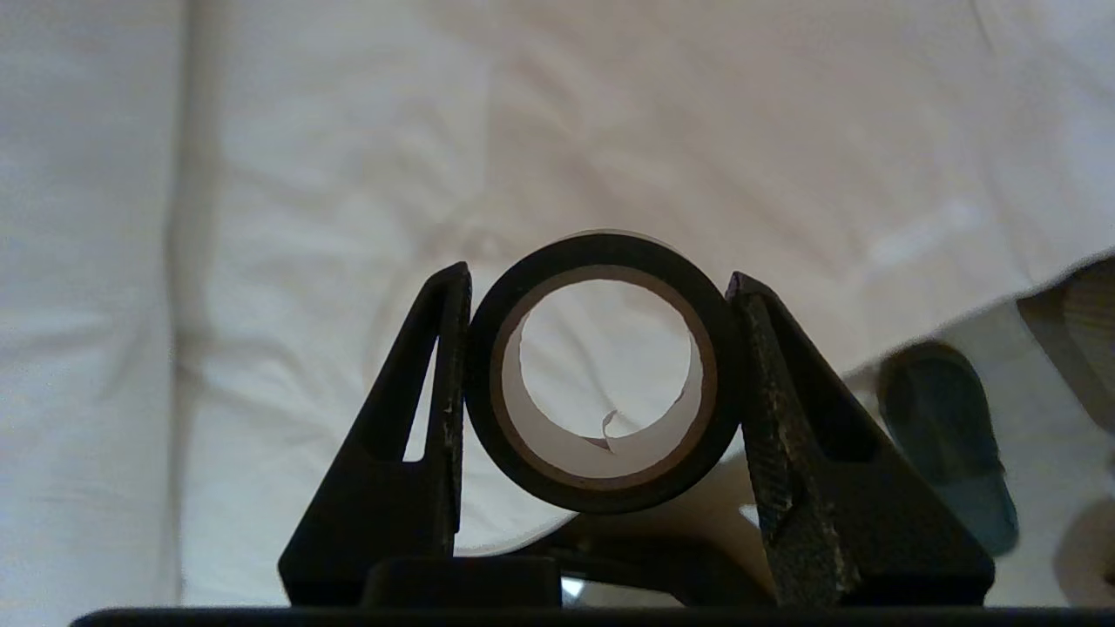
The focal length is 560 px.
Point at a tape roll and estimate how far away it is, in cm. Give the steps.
Pixel: (598, 475)
Opposite edges: (604, 232), (604, 512)
Size in pixels = 512 − 232 = 280 px
Actual size ≈ 5.7 cm
Depth = focal length × actual size / size in pixels = 560 × 5.7 / 280 = 11.4 cm
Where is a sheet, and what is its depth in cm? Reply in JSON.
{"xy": [854, 144], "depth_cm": 18.0}
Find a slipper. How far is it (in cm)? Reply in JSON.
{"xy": [935, 410], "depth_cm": 61.2}
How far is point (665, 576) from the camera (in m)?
0.615
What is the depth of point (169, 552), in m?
0.272
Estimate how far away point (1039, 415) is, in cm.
61.6
